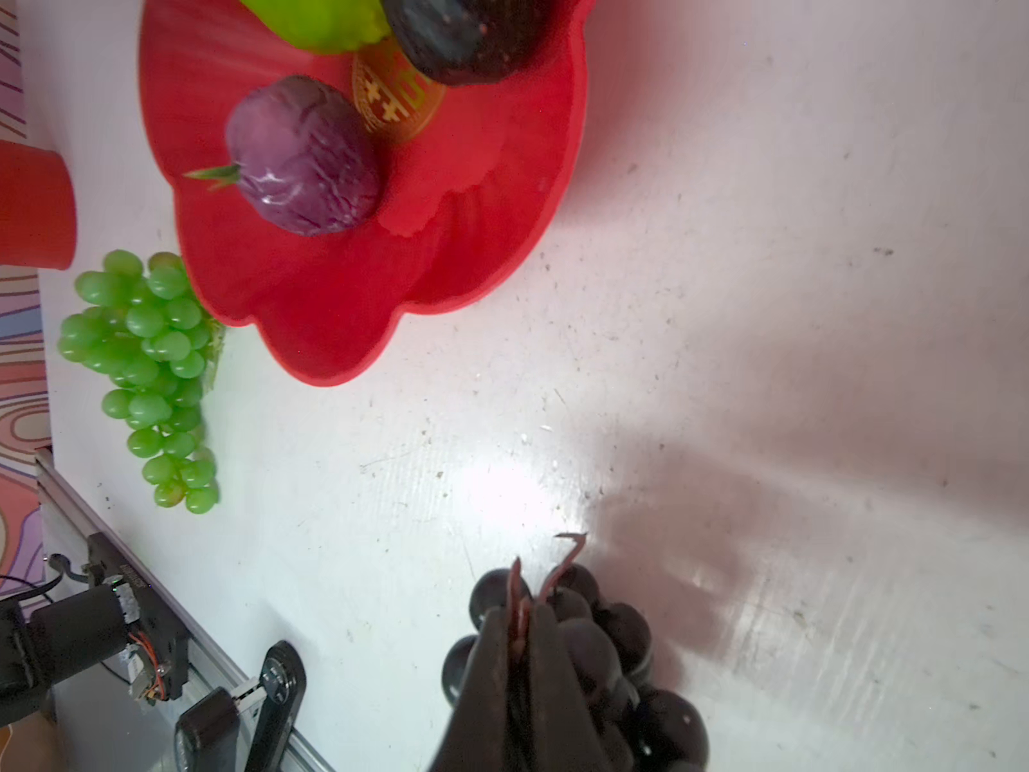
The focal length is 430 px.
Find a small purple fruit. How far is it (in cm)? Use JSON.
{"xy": [302, 170], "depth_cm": 17.1}
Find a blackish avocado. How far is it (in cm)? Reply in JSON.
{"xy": [465, 41], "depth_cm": 13.1}
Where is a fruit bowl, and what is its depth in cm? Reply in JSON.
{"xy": [478, 178], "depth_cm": 17.5}
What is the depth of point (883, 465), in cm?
12.3
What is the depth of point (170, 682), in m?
0.38
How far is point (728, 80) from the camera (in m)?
0.13
